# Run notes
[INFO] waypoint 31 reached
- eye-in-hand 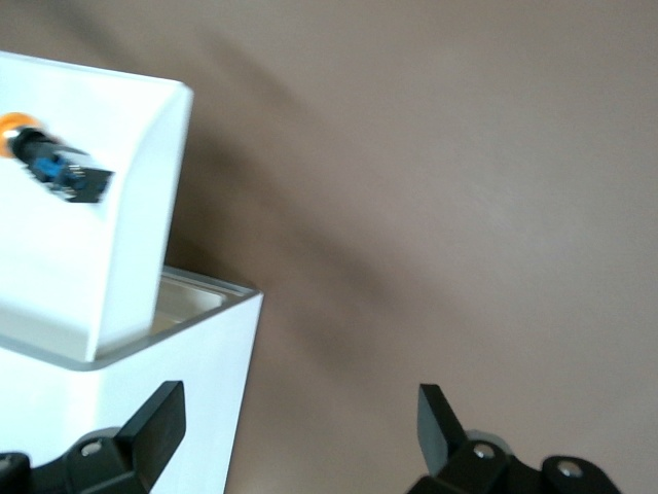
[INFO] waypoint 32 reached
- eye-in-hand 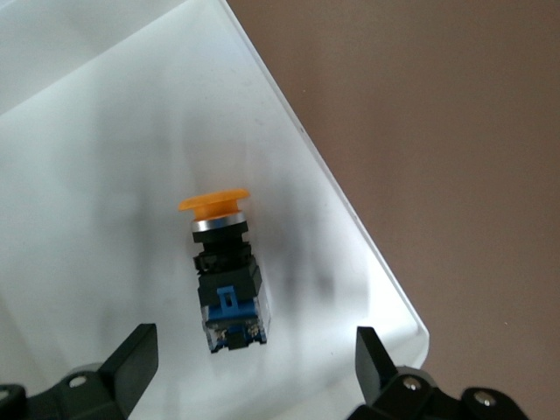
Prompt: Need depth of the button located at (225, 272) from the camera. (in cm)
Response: 17.3

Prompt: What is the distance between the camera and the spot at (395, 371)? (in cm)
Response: 11.5

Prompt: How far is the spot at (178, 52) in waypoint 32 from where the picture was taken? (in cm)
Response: 21.3

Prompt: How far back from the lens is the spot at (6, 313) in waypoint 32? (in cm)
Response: 21.3

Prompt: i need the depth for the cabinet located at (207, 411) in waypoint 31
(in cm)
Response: 44.2

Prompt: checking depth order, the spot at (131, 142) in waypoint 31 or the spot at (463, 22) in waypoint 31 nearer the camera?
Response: spot at (131, 142) in waypoint 31

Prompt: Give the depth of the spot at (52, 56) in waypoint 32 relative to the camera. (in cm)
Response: 20.3

